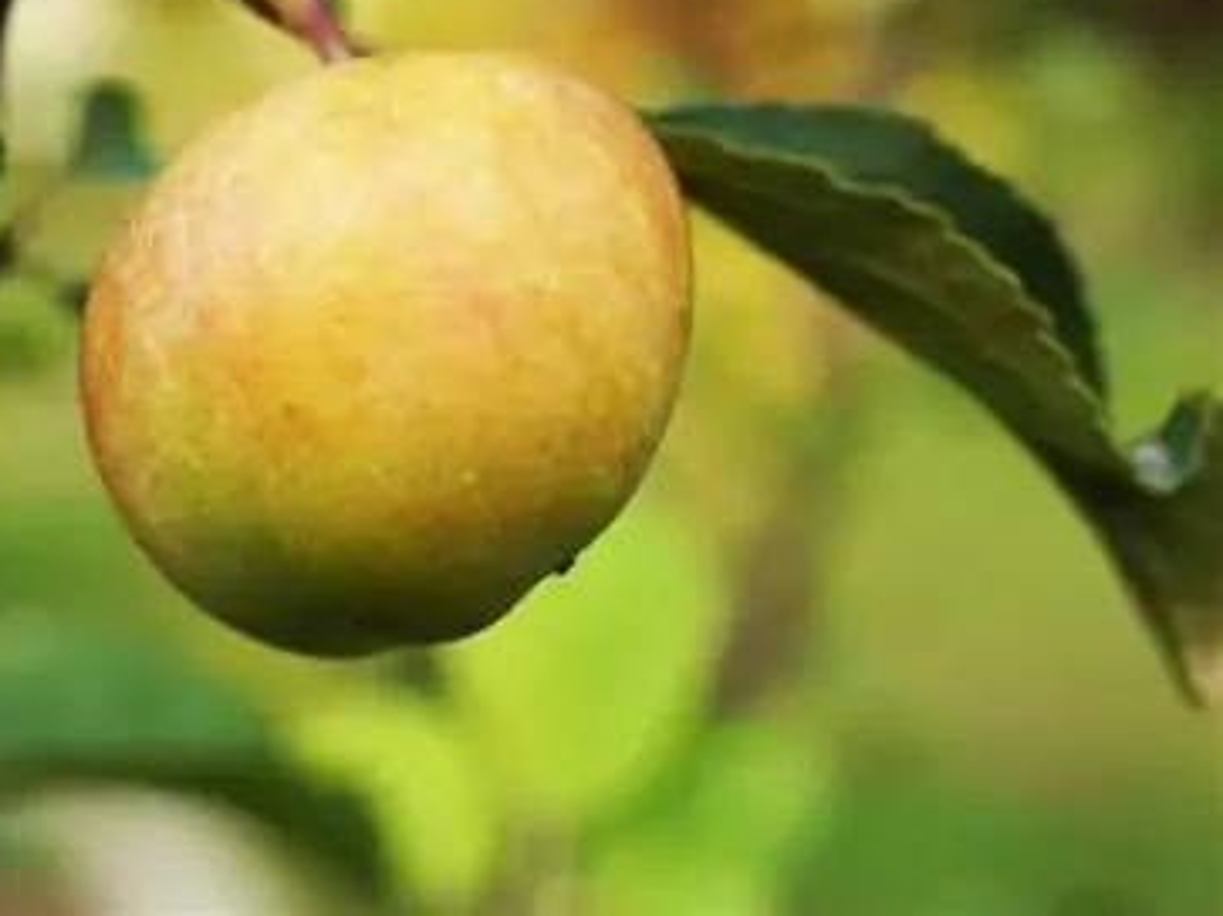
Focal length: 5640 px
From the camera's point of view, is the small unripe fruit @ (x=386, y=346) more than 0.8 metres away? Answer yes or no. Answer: no
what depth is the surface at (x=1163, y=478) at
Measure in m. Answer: 0.632 metres
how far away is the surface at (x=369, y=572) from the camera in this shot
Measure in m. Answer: 0.526 metres
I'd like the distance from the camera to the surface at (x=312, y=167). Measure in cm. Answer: 52.7 centimetres
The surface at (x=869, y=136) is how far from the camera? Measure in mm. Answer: 657 millimetres
